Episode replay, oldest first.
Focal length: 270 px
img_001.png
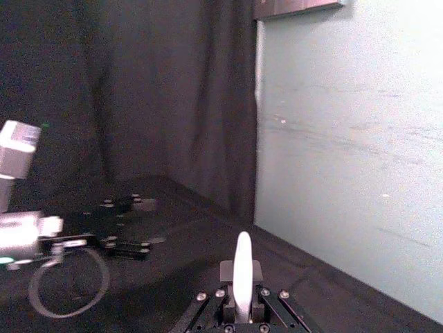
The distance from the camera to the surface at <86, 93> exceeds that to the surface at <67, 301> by 334 millimeters.
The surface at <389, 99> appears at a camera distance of 625 millimeters.
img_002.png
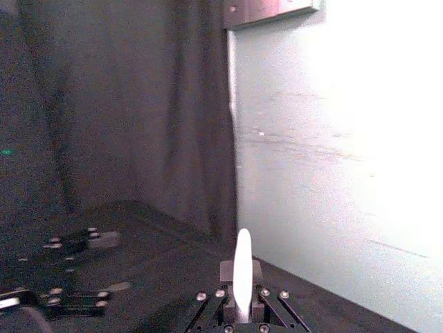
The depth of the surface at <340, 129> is 650 millimeters.
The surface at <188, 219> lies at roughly 903 millimeters from the camera.
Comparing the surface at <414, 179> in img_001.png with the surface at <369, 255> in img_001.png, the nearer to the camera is the surface at <414, 179> in img_001.png.
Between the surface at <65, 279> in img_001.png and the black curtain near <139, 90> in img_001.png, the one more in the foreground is the surface at <65, 279> in img_001.png.
